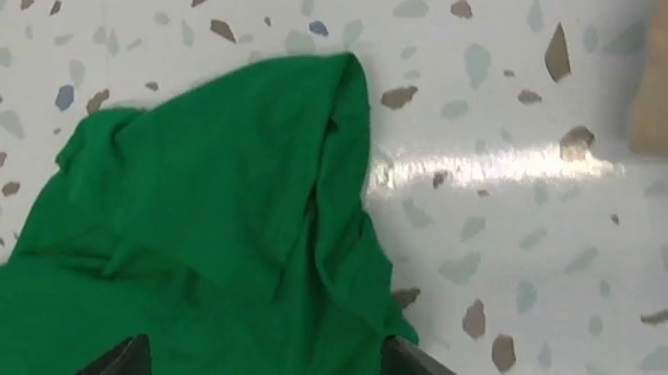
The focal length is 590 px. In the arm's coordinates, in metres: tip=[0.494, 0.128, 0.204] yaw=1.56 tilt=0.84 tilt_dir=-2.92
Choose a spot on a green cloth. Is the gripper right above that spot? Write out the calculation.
Green cloth: pixel (199, 223)
Going straight down, the gripper lands at: (345, 292)
Offset right in the image ~ -0.079 m
Offset up in the image ~ 0.035 m
Image right, in the arm's axes = (cos(yaw), sin(yaw)) = (cos(1.56), sin(1.56)) = (0.011, 1.000)
Image up, in the arm's axes = (-sin(yaw), cos(yaw)) = (-1.000, 0.011)
Move = offset right * image right + offset up * image up = -0.079 * (0.011, 1.000) + 0.035 * (-1.000, 0.011) = (-0.036, -0.079) m
Goal = tip + move = (0.494, 0.128) + (-0.036, -0.079) = (0.458, 0.049) m
Distance to move = sqrt((-0.036)**2 + (-0.079)**2) = 0.087 m
Lined up (within 0.02 m)? 0.087 >= 0.02, so no
